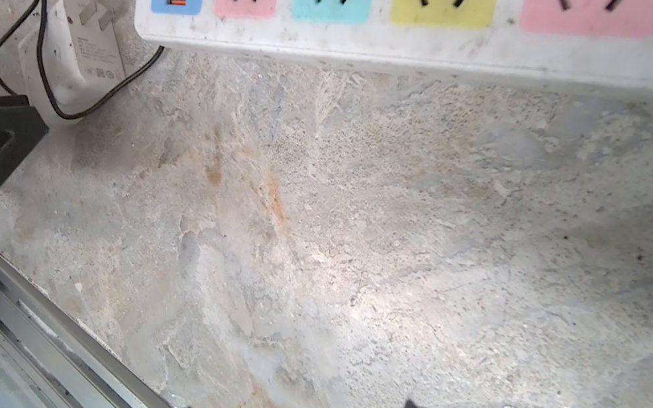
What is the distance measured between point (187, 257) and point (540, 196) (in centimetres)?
18.3

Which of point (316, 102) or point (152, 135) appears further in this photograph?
point (152, 135)

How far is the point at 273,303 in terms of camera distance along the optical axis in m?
0.23

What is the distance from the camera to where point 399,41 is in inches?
6.11

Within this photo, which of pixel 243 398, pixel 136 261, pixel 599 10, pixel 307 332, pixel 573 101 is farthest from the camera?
pixel 136 261

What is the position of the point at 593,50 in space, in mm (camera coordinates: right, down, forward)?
(75, -41, 130)

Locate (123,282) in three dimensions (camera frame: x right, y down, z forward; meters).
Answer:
(-0.132, 0.047, 0.283)

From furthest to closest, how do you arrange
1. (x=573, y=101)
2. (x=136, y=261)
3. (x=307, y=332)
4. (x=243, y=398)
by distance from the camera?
(x=136, y=261) > (x=243, y=398) > (x=307, y=332) > (x=573, y=101)

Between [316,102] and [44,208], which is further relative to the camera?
[44,208]

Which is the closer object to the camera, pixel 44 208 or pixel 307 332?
pixel 307 332

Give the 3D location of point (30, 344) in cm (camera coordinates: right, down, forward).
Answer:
(-23.4, 10.2, 34.0)

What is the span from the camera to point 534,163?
0.17 meters

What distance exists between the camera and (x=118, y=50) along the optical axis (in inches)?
10.67

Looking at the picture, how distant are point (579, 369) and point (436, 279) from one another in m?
0.06

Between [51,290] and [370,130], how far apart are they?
0.900 ft

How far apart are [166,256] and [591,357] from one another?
0.21 metres

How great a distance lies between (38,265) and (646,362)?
370 millimetres

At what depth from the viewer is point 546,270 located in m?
0.17

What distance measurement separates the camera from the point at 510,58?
0.458ft

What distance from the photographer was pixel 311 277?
0.21m

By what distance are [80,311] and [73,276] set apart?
24 mm

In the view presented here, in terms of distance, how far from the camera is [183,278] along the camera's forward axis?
0.26 metres

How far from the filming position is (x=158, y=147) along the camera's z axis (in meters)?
0.26
